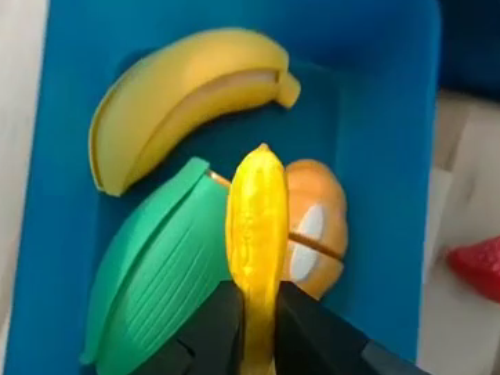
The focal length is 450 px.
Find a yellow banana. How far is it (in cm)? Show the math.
Location: (185, 98)
Endpoints: (89, 149), (282, 48)
Size in the image = sqrt((282 - 89)**2 + (149 - 48)**2) = 218 px
Actual size ~ 9.0 cm
Depth = focal length * actual size / size in the image = 450 * 9.0 / 218 = 18.6 cm
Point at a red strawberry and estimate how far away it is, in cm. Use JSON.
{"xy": [497, 267], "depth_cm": 19.1}
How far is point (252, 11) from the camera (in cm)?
17.8
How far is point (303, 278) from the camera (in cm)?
17.3
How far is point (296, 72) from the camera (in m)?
0.210
